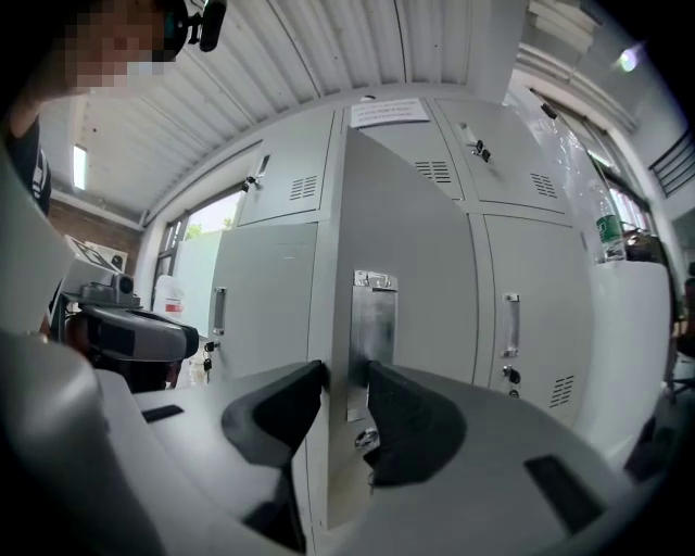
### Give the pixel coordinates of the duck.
No duck visible

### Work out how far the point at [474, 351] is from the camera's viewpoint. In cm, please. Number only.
20.6

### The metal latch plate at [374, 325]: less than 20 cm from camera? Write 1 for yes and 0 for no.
1

